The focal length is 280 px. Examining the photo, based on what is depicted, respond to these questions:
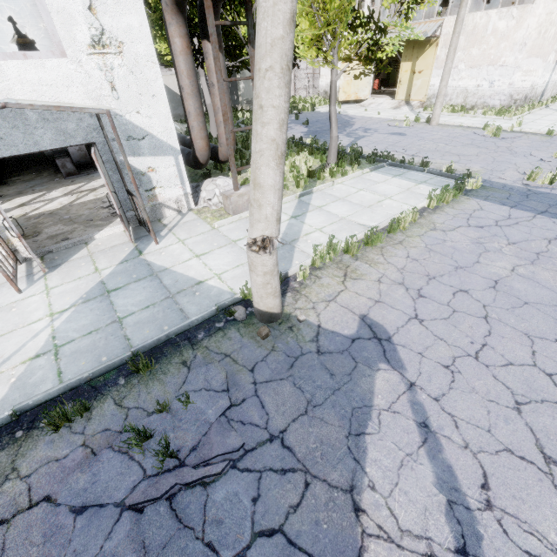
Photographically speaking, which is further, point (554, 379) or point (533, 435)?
point (554, 379)

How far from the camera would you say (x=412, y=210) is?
290 inches

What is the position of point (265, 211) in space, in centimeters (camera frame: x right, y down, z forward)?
(-18, -88, 364)

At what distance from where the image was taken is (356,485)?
2918mm

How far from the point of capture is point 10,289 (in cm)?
603

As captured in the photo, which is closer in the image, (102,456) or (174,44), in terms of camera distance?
(102,456)

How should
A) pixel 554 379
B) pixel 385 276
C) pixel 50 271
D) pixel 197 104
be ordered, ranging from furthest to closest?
pixel 197 104
pixel 50 271
pixel 385 276
pixel 554 379

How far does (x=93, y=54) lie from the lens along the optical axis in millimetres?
6012

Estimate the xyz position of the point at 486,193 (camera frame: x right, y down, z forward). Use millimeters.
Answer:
(6414, -2611, 8570)

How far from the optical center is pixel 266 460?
3145mm

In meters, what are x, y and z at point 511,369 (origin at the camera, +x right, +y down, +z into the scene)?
(3.23, 1.26, 3.86)

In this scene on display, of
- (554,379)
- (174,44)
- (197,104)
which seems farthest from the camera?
(197,104)

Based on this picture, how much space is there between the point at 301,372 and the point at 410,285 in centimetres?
288

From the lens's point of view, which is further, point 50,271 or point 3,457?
point 50,271

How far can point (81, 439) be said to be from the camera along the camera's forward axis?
3.45 metres

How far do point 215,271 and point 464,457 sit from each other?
505 centimetres

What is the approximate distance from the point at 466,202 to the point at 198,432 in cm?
902

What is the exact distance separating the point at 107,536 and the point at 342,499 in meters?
2.33

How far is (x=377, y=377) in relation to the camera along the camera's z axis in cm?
388

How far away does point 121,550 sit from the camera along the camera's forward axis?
2621mm

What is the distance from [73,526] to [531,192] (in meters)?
12.3

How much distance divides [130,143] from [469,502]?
917 cm

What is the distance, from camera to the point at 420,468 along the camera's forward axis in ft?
9.85
